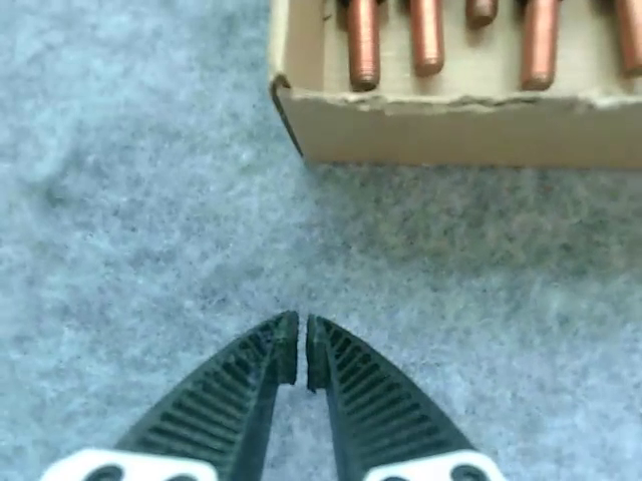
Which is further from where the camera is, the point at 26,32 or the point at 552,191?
the point at 26,32

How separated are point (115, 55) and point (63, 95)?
2.2 centimetres

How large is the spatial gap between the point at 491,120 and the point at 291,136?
2.08 inches

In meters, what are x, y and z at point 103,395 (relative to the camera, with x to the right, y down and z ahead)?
(-0.070, 0.047, 0.138)

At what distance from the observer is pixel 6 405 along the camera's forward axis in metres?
0.14

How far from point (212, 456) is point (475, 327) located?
85 millimetres

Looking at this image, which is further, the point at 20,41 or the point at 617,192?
the point at 20,41

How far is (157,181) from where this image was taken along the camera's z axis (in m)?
0.15

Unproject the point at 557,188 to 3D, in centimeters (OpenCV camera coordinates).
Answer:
(6.8, -1.6, 13.7)

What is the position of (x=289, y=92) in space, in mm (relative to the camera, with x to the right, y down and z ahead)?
(-9, -32, 98)

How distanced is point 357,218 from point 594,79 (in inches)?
3.33

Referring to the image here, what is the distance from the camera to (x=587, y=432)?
5.00 inches

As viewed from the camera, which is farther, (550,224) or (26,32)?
(26,32)

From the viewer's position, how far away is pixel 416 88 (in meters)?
0.14

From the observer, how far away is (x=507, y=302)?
134 millimetres

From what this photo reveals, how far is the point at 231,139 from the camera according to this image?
0.484 ft

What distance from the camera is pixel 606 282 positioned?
0.436ft

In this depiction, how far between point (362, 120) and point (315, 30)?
0.05 meters

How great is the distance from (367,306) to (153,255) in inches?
2.73

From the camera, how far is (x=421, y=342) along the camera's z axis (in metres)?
0.13

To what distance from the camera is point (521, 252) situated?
136 mm
